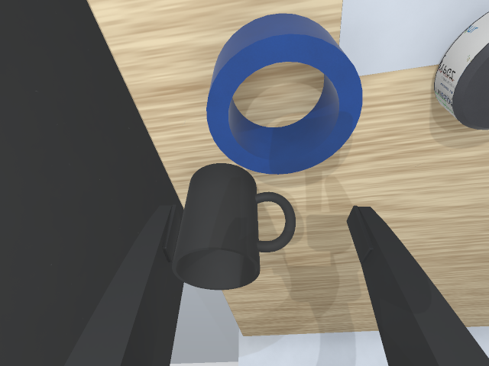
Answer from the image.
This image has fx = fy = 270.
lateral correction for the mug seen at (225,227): Left
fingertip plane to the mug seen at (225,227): 5.0 centimeters
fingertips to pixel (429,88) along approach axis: 13.3 centimeters
